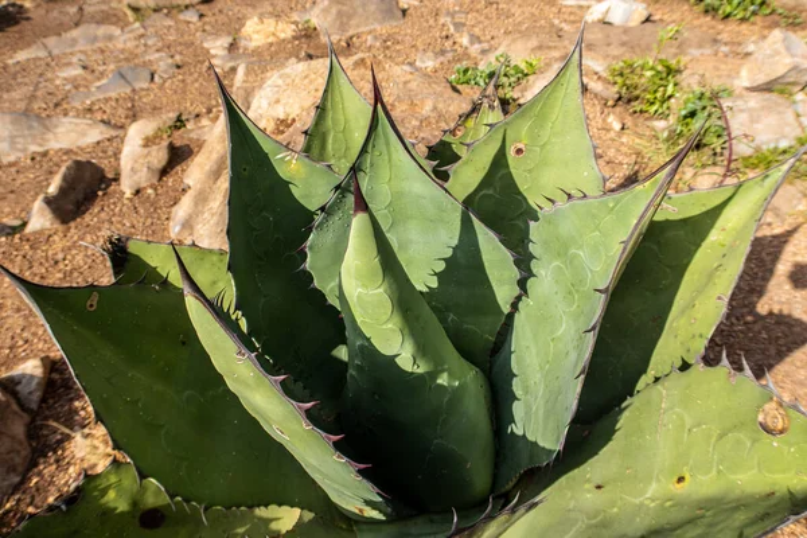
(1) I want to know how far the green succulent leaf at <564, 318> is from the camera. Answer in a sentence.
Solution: Its depth is about 55.6 cm.
